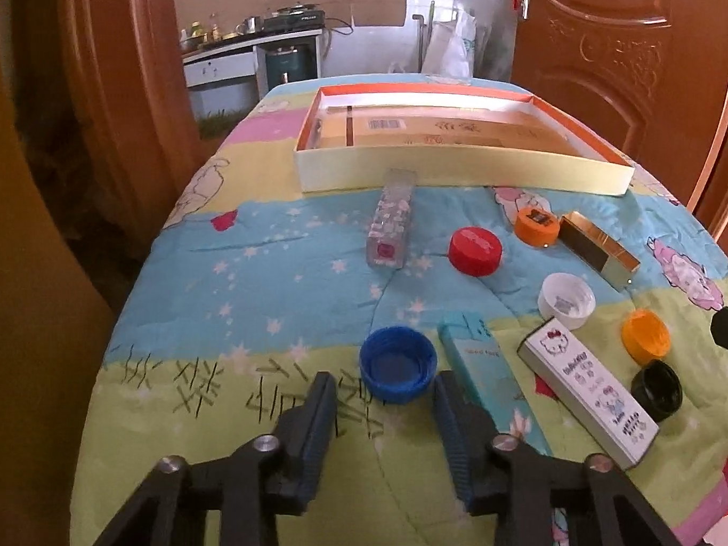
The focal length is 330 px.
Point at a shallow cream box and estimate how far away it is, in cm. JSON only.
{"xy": [458, 170], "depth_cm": 22.7}
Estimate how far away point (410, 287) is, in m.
0.168
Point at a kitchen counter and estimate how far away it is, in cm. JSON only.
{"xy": [251, 40], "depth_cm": 113.6}
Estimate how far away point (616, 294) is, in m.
0.163
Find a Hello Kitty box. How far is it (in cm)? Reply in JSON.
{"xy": [587, 393], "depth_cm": 11.3}
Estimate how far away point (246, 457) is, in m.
0.068
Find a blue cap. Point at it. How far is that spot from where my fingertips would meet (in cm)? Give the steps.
Where the fingertips would meet: at (385, 381), depth ≈ 13.1 cm
Blue cap: at (398, 362), depth ≈ 13.3 cm
Forward = object depth − fingertip depth = 13.3 − 13.1 = 0.2 cm
Right of the fingertips ≈ 0.5 cm
Down from the fingertips ≈ -0.7 cm
Distance = √(forward² + right² + down²) = √(0.2² + 0.5² + (-0.7)²) = 0.9 cm
